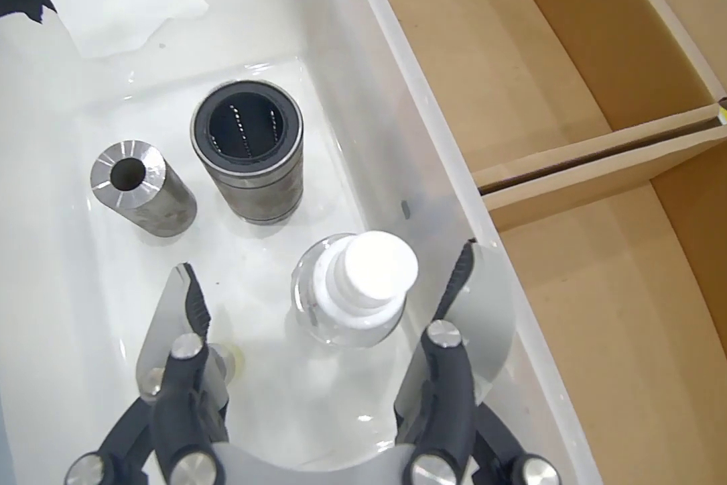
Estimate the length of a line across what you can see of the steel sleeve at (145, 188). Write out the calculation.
Actual size ≈ 3.6 cm
Endpoints: (126, 218), (164, 159)
Size in the image = √((164 − 126)² + (218 − 159)²) = 70 px
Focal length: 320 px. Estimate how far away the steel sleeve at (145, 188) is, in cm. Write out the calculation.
Distance from the camera = focal length × actual size ÷ size in the image = 320 × 3.6 ÷ 70 = 16.5 cm
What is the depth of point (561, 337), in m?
0.199
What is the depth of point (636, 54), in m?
0.203
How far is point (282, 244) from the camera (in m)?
0.207
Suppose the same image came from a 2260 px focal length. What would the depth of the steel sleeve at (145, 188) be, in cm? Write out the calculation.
Distance from the camera = focal length × actual size ÷ size in the image = 2260 × 3.6 ÷ 70 = 116.2 cm
